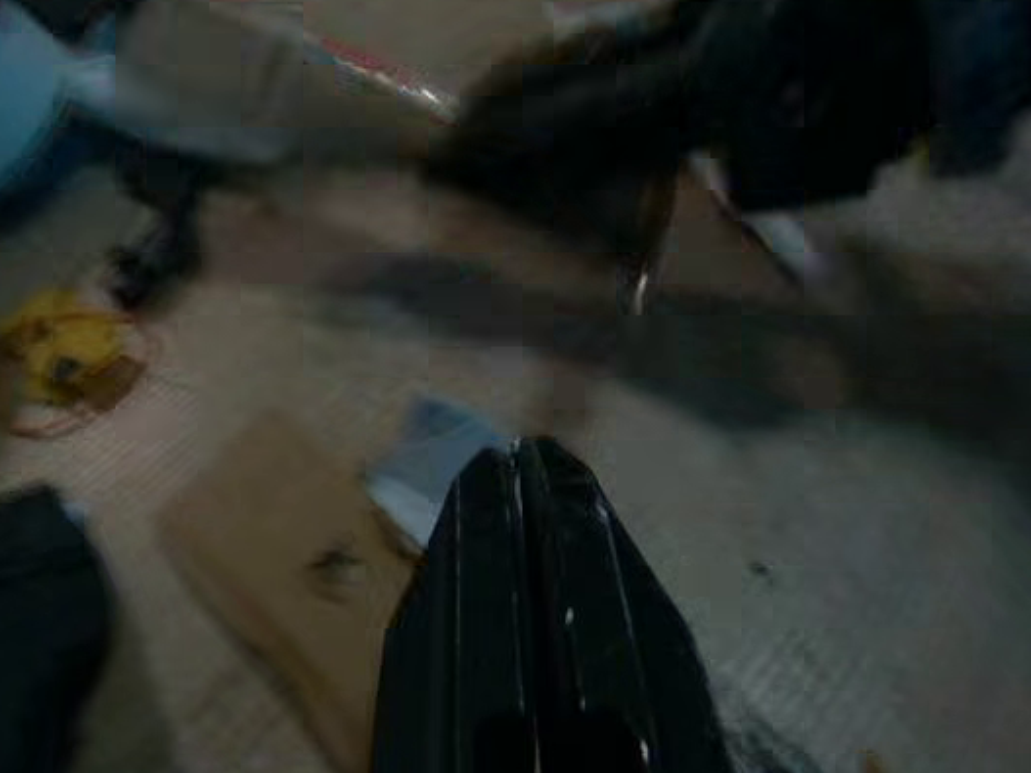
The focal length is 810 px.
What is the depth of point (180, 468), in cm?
21.2
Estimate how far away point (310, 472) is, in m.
0.200
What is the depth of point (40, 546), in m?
0.191
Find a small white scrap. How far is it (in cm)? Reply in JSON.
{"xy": [433, 458], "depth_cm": 19.2}
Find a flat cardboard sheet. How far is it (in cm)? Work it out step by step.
Pixel: (294, 593)
Edges: (253, 655), (399, 546)
Span in pixels = sqrt((399 - 253)**2 + (655 - 546)**2) = 182 px
True span ~ 3.9 cm
Distance = focal length * true span / span in pixels = 810 * 3.9 / 182 = 17.4 cm
